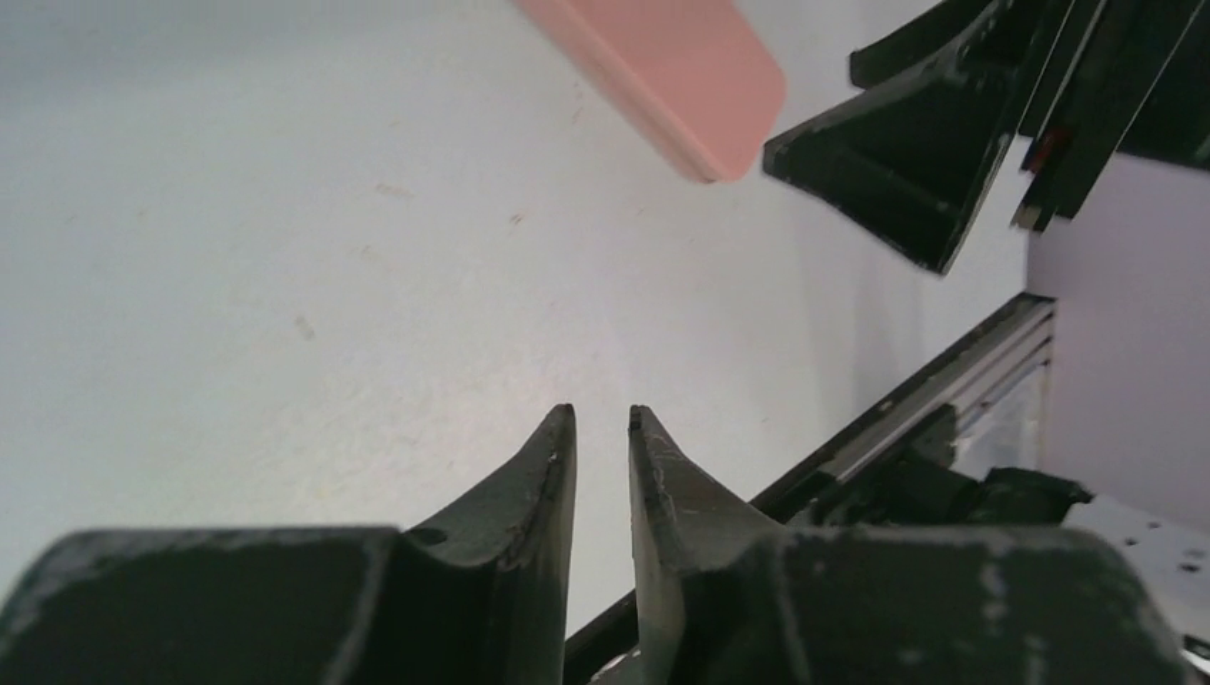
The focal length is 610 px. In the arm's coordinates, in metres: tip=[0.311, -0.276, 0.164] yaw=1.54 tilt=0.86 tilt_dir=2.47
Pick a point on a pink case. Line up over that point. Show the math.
Pink case: pixel (674, 57)
Spot straight below the gripper: (408, 320)
Offset right in the image ≈ 0.122 m
Offset up in the image ≈ 0.117 m
Image right, in the arm's axes = (cos(yaw), sin(yaw)) = (cos(1.54), sin(1.54)) = (0.031, 1.000)
Image up, in the arm's axes = (-sin(yaw), cos(yaw)) = (-1.000, 0.031)
Move = offset right × image right + offset up × image up = 0.122 × (0.031, 1.000) + 0.117 × (-1.000, 0.031) = (-0.113, 0.126) m
Target = tip + move = (0.311, -0.276) + (-0.113, 0.126) = (0.198, -0.150) m
Distance to move = √((-0.113)² + 0.126²) = 0.169 m
Lined up to begin with (within 0.02 m)? 0.169 ≥ 0.02, so no
